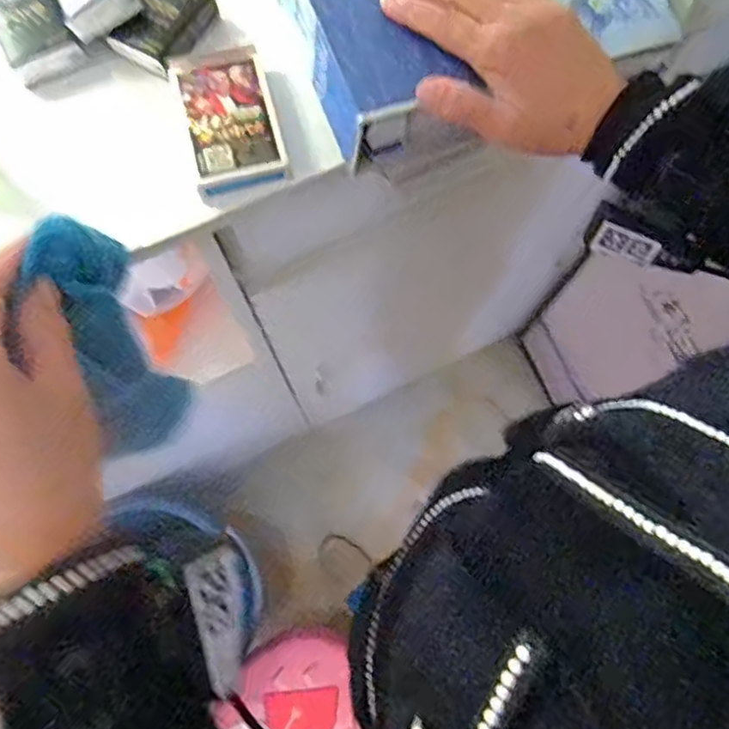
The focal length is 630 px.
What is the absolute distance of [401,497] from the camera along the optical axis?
4.252ft

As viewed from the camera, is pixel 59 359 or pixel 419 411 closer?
pixel 59 359

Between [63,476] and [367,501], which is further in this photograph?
[367,501]

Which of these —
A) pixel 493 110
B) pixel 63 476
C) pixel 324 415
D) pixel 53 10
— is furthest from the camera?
pixel 324 415

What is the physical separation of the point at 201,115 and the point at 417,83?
0.14 metres

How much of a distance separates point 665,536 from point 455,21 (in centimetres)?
30.5

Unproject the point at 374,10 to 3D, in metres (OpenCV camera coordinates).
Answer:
(0.007, -0.219, 0.380)

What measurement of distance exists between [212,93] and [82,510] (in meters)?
0.27

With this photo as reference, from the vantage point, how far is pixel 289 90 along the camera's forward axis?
0.42 metres

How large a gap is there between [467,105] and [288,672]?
0.93m

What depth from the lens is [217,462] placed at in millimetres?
1127

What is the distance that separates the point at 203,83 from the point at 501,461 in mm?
311

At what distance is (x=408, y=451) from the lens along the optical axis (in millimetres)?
1284

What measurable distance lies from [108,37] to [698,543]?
45.1 centimetres

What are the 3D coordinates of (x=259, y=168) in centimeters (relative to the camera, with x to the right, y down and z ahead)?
(-6.6, -12.4, 39.4)

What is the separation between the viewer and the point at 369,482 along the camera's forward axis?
1.29m

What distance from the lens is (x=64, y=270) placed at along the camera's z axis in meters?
0.30

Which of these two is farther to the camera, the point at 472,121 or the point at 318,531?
the point at 318,531

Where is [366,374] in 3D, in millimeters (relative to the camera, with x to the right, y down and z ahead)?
(5, 19, 1227)

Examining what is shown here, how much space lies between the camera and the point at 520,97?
0.36 meters

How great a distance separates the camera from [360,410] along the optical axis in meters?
1.24

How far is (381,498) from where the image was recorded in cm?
129.5

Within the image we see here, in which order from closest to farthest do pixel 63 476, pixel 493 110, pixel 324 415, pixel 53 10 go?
1. pixel 63 476
2. pixel 493 110
3. pixel 53 10
4. pixel 324 415
